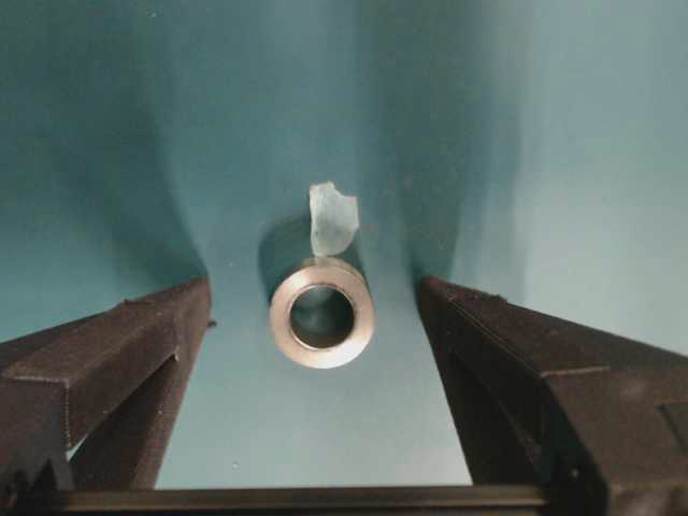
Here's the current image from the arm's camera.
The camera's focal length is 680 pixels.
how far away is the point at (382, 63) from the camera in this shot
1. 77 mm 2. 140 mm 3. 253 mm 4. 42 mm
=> 2
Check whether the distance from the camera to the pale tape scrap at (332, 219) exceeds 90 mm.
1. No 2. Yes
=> 2
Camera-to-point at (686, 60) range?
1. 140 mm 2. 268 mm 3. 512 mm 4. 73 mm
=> 1
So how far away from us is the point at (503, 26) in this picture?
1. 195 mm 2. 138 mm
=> 2
